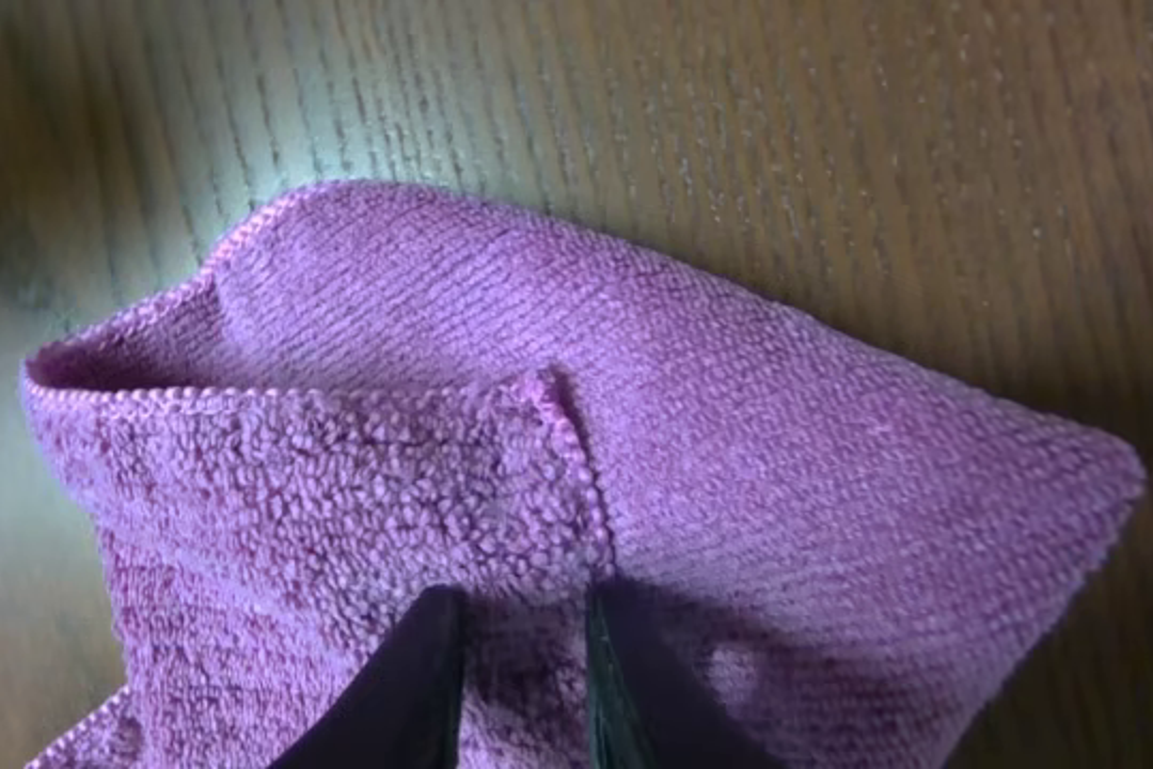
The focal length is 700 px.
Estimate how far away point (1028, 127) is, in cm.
9.8
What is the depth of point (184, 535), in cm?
11.4
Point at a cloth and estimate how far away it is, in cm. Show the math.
Location: (443, 394)
Opposite edges: (58, 475), (1141, 475)
Apparent span = 1141 − 58 = 1083 px
Actual span ≈ 15.0 cm
Distance = focal length × actual span ÷ apparent span = 700 × 15.0 ÷ 1083 = 9.7 cm
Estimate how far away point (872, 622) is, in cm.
7.9
